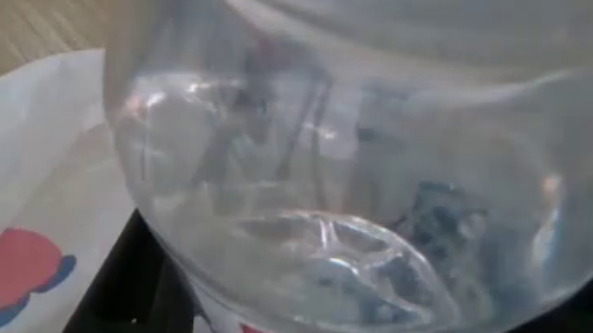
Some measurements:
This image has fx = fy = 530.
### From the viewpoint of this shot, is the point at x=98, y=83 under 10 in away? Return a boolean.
true

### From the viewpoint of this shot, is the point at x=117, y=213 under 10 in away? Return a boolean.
true

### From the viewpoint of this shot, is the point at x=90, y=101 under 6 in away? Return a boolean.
false

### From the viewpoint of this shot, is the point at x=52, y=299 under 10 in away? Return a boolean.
true

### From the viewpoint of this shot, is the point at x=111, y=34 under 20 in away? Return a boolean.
true

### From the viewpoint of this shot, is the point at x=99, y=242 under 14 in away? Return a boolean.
true

